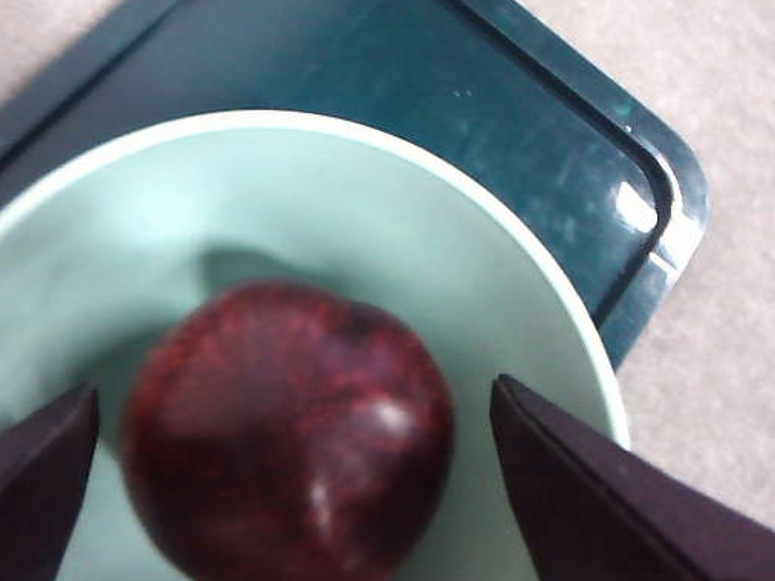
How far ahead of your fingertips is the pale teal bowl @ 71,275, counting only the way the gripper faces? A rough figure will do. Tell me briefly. 21mm in the pointing direction.
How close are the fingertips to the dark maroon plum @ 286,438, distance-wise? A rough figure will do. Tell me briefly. Roughly 16mm.
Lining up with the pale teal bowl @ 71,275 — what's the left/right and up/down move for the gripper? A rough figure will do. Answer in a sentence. The move is 46mm left and 15mm up.
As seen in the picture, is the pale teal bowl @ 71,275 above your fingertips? Yes.
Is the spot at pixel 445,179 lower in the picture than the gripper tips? No.
